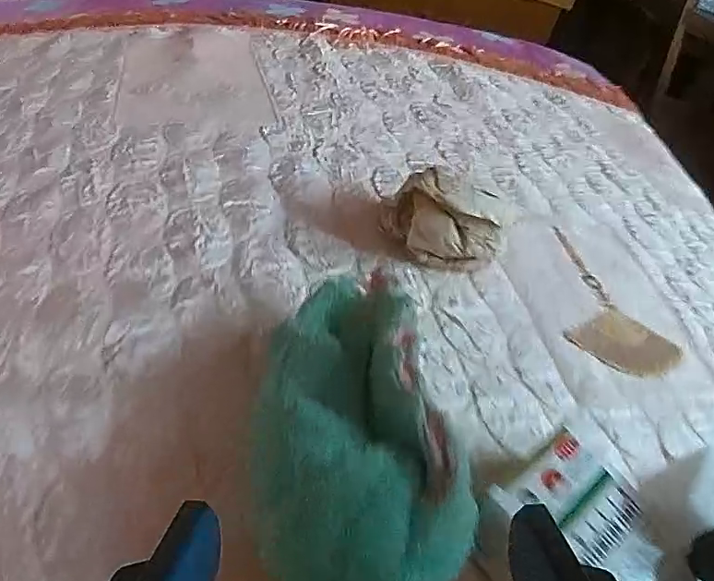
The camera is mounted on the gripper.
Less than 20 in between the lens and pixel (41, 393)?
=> Yes.
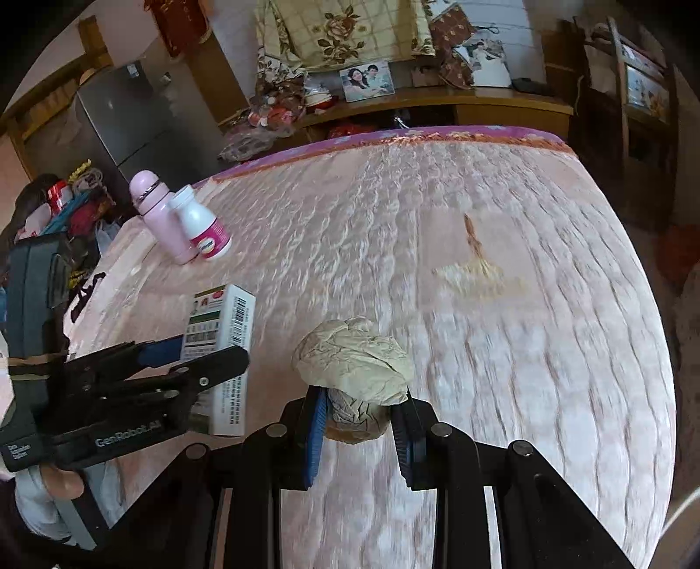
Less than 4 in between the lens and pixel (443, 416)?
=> No.
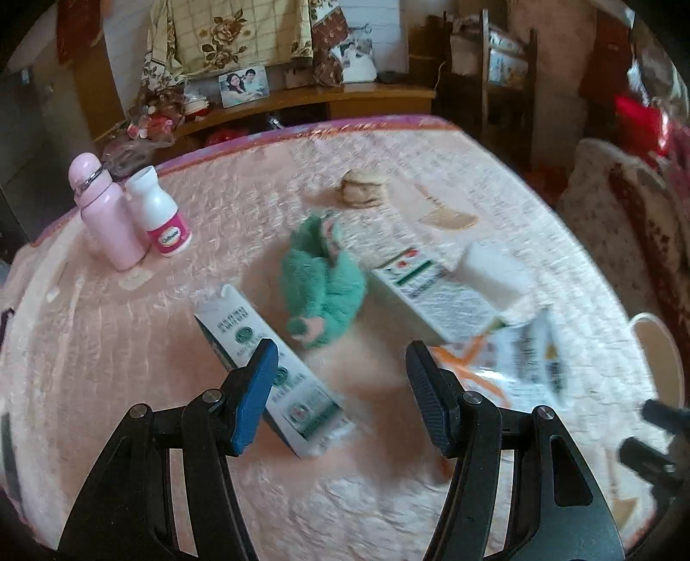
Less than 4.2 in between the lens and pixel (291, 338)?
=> No.
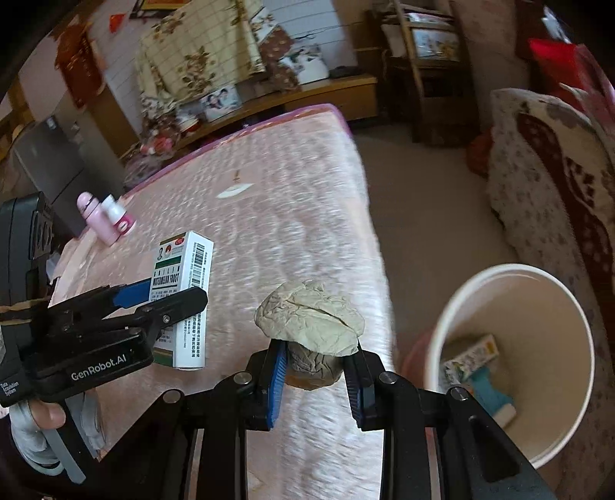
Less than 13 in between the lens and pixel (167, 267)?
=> Yes.
